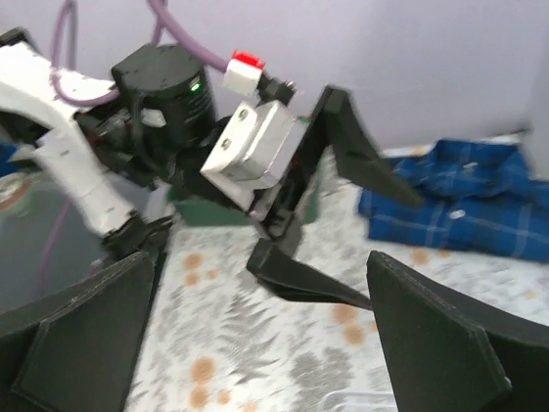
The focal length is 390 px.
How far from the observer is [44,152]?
508 millimetres

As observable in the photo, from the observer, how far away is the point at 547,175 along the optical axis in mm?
731

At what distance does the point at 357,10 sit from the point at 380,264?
663 mm

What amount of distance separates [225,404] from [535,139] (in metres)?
0.764

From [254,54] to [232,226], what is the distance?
1.118 feet

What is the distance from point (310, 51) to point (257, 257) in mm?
595

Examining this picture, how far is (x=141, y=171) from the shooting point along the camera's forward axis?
32.5 centimetres

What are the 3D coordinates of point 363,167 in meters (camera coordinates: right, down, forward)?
(0.072, -0.031, 0.314)

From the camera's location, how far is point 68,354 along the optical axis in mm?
83

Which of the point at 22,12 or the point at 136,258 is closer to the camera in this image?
the point at 136,258

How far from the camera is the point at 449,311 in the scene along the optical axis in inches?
3.47

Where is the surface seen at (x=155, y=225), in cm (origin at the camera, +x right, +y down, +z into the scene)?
(-22.8, 3.8, 72.7)

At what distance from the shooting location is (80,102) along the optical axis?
1.130 ft

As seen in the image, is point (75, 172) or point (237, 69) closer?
point (237, 69)

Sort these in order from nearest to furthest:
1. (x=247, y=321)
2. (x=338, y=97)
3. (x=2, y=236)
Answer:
(x=338, y=97), (x=247, y=321), (x=2, y=236)

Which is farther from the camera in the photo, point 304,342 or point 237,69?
point 304,342

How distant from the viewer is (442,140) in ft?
2.430

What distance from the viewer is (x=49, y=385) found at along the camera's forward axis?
0.076 metres

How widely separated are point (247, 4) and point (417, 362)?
708 mm

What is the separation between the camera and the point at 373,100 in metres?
0.802

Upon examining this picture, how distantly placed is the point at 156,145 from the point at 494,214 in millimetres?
569

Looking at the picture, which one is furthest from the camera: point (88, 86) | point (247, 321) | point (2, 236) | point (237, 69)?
point (2, 236)

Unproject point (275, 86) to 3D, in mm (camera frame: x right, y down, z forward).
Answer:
(0, -65, 211)
